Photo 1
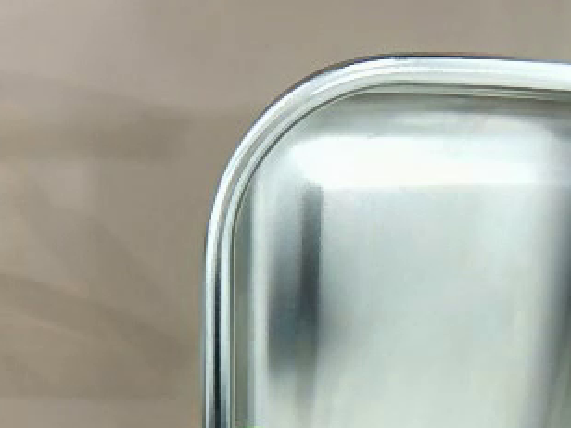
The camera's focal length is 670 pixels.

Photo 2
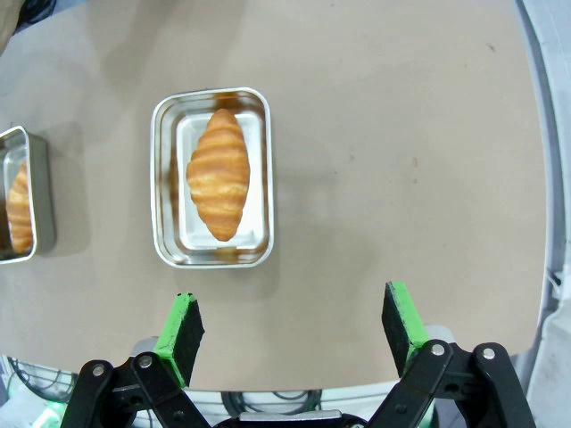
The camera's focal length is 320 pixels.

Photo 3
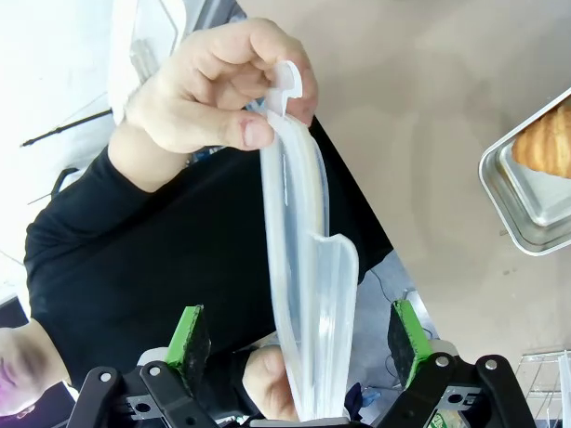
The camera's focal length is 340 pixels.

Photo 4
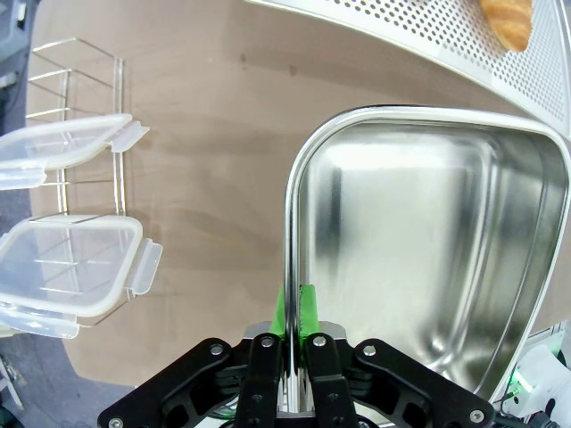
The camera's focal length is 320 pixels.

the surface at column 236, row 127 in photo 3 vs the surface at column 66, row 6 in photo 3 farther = surface at column 66, row 6 in photo 3
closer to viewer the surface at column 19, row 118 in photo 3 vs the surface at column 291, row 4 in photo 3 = surface at column 291, row 4 in photo 3
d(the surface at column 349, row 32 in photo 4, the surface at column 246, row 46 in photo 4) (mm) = 125
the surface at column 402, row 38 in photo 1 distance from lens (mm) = 375
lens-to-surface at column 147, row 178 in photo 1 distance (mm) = 358
